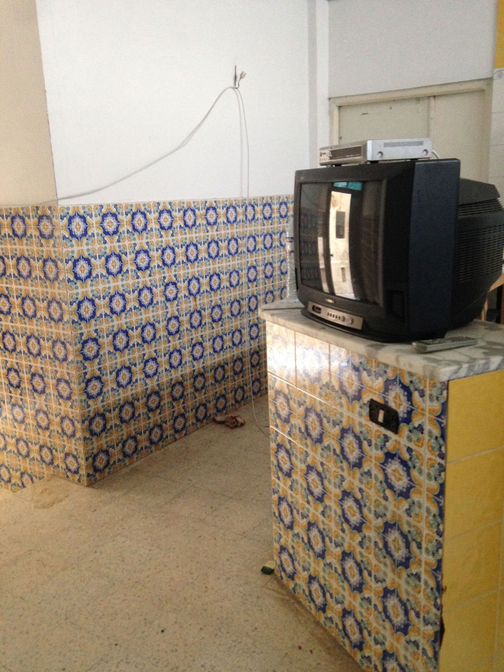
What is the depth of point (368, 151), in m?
1.939
